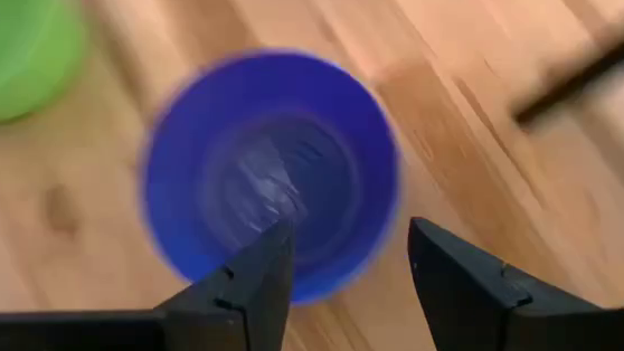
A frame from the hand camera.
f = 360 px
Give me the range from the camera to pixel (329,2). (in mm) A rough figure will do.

235 mm

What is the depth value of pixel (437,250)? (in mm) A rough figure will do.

82 mm

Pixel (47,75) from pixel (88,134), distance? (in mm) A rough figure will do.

38 mm

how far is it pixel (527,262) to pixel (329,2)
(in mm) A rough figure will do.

200 mm

